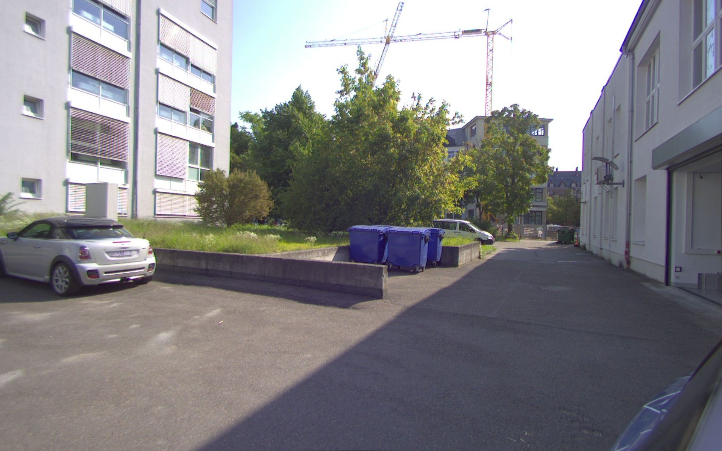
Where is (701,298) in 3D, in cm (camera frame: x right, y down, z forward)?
(768, 165, 831)

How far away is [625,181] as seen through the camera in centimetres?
1505

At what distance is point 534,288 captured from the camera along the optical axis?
9234mm

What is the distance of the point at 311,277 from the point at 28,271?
556cm

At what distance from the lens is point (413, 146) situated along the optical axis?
15.9m

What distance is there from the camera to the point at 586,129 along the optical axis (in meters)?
28.7

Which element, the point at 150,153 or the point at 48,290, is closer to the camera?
the point at 48,290

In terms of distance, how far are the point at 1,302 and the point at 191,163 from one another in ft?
56.9

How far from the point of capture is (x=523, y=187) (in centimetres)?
3919

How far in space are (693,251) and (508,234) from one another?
109 feet

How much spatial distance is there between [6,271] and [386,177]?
12324 millimetres

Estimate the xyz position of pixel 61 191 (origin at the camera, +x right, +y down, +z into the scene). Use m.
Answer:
(-12.26, -1.18, 15.55)

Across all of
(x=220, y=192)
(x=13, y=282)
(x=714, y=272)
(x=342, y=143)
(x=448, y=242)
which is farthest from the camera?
(x=220, y=192)

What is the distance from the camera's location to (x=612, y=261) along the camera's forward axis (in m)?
16.7

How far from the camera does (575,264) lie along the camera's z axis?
1532 cm

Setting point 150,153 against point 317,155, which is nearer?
point 317,155

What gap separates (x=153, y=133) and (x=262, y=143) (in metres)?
13.0

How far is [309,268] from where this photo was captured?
7.43 meters

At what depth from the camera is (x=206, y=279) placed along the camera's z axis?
8.08 meters

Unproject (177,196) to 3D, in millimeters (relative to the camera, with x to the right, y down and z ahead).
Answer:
(-10177, -1359, 21269)

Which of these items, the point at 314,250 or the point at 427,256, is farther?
the point at 427,256

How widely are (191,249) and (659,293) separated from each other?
11.3 metres

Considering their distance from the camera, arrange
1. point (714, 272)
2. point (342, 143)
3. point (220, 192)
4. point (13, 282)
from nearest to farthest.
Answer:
point (13, 282) < point (714, 272) < point (342, 143) < point (220, 192)
